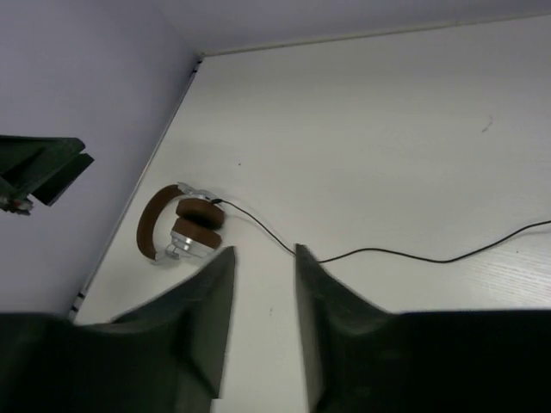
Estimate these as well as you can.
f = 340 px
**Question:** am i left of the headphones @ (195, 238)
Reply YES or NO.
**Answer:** NO.

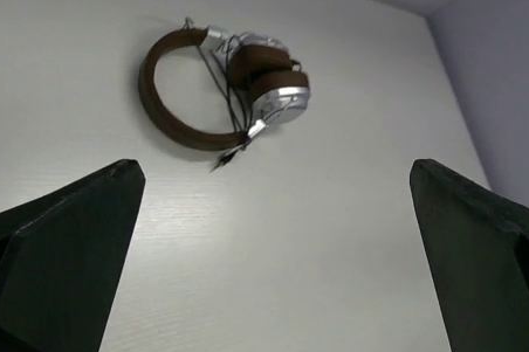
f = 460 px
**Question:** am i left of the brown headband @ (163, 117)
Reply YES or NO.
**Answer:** NO.

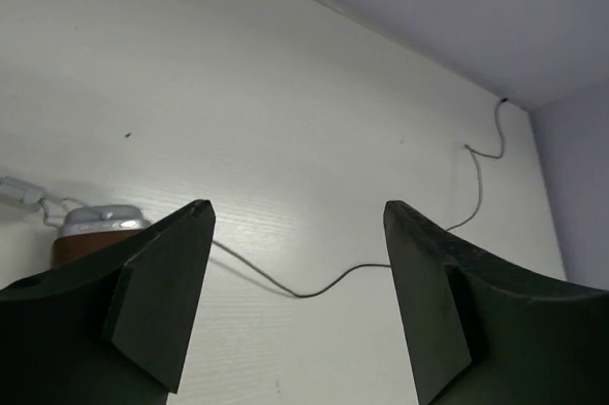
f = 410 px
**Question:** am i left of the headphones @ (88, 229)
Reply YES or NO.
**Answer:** NO.

